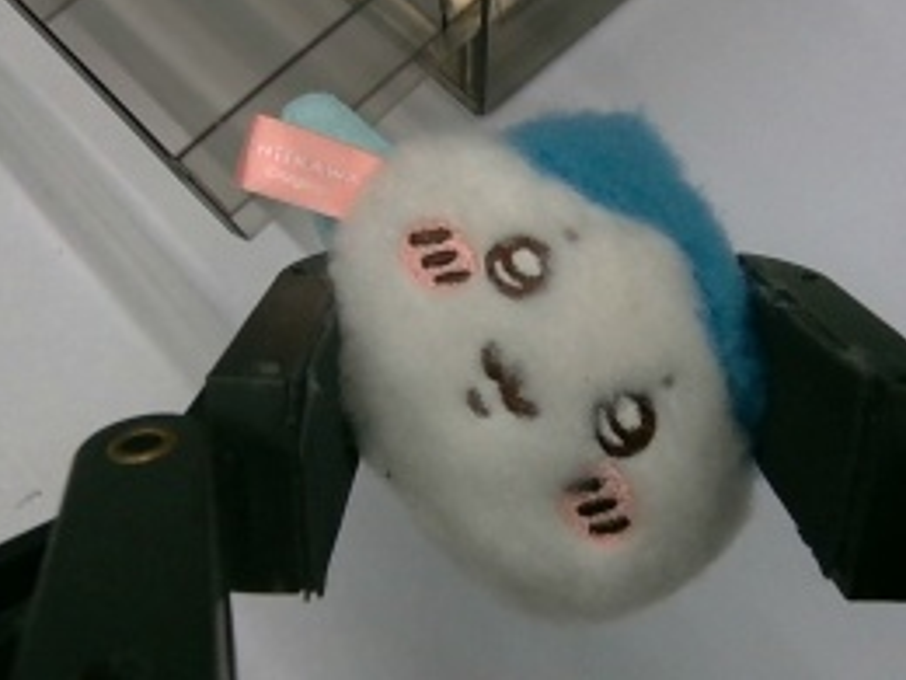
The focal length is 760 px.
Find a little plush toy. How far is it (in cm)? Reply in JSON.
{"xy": [555, 392], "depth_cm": 8.1}
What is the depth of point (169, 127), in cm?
20.4
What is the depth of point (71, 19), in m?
0.217
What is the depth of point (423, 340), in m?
0.083
